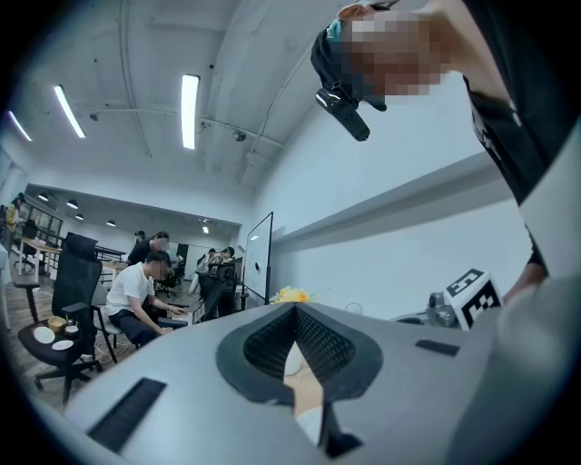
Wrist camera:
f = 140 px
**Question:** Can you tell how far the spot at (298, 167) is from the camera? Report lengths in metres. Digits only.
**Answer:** 1.456

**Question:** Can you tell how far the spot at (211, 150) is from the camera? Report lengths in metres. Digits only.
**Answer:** 2.232

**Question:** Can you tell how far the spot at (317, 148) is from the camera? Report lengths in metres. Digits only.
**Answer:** 1.180

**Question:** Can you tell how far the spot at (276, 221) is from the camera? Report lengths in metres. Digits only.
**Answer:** 1.715

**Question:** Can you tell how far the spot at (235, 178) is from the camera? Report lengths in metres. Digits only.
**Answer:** 3.171

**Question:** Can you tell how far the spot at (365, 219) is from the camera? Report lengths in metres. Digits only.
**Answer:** 0.836

